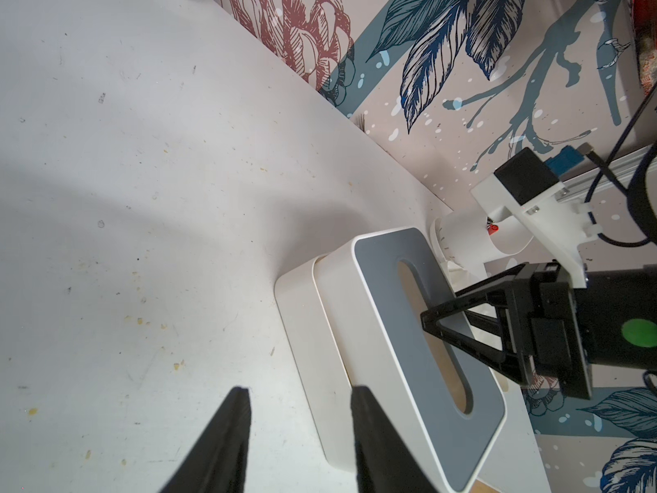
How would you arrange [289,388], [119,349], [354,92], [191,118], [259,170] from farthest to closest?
[354,92] > [259,170] > [191,118] > [289,388] > [119,349]

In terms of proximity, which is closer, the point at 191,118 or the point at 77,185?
the point at 77,185

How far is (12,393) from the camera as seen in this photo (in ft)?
0.440

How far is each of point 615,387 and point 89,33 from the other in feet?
3.322

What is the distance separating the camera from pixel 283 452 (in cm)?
23.1

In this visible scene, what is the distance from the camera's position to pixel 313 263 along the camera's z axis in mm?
230

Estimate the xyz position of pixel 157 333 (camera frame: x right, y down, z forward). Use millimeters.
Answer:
(-125, 59, 192)

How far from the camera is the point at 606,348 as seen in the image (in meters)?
0.182

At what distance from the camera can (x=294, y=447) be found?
0.785 feet

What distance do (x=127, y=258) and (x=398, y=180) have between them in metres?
0.522

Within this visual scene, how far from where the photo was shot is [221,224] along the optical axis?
260 millimetres

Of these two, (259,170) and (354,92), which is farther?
(354,92)

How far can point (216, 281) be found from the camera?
0.777 ft

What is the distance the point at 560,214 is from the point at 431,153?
53.1 cm

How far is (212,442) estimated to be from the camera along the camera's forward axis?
68 mm

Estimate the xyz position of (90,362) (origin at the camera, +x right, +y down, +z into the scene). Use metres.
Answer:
(-0.148, 0.068, 0.160)

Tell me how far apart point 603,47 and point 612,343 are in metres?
0.599

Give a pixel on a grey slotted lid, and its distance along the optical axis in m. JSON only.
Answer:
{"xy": [382, 300], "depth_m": 0.200}
